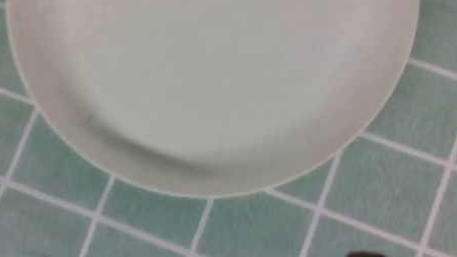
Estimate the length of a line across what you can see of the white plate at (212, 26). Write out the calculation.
True span: about 18.9 cm
Opposite edges: (10, 35), (413, 35)
Apparent span = 413 - 10 = 403 px
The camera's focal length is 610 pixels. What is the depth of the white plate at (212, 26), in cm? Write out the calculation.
Depth = focal length * true span / apparent span = 610 * 18.9 / 403 = 28.6 cm
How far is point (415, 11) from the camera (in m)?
0.283
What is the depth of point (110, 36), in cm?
30.9
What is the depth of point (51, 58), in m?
0.304
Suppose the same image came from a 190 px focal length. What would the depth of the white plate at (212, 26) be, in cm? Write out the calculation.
Depth = focal length * true span / apparent span = 190 * 18.9 / 403 = 8.9 cm
